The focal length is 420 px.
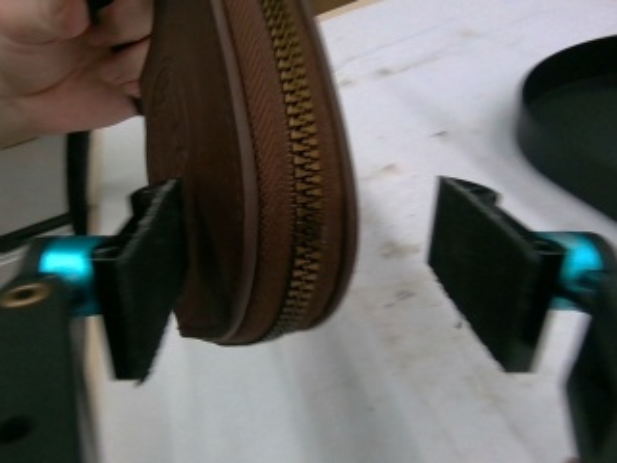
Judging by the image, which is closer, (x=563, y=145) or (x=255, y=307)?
(x=255, y=307)

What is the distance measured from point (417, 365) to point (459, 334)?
0.025 m

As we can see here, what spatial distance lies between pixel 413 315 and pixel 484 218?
12.6 centimetres

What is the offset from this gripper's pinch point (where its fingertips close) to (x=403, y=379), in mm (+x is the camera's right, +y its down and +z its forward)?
(41, 58, 73)

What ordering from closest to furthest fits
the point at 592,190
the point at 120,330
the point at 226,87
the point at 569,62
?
the point at 120,330 < the point at 226,87 < the point at 592,190 < the point at 569,62

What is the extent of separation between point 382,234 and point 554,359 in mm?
103

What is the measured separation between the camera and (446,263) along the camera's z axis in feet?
0.343

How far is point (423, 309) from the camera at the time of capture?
0.209 metres

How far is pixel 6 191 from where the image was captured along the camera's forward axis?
5.484 feet

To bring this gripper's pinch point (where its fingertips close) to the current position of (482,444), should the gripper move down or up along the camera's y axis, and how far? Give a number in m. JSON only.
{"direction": "down", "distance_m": 0.074}

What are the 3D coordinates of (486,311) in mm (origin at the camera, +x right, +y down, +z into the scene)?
(37, 17, 90)

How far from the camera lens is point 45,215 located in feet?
4.889

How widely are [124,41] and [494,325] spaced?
7.78 inches

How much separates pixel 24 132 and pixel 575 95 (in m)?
0.370

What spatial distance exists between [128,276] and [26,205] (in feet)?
6.067

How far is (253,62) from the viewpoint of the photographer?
0.323ft

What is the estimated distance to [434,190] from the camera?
26.4cm

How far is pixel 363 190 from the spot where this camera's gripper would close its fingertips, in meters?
0.175

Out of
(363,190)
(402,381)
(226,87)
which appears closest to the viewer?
(226,87)

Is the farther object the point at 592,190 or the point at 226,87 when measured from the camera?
the point at 592,190

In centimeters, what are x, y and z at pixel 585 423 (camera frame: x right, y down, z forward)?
(4.4, 3.1, 7.0)

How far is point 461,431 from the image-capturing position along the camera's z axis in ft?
0.548

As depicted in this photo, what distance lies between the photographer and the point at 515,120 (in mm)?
303

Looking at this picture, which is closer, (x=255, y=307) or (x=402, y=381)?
(x=255, y=307)

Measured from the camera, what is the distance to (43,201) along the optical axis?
1.566 metres

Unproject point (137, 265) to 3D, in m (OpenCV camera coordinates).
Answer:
(-0.032, 0.006, 0.077)

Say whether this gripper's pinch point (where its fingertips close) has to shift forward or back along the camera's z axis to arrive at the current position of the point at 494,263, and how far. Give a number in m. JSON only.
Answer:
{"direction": "back", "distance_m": 0.026}
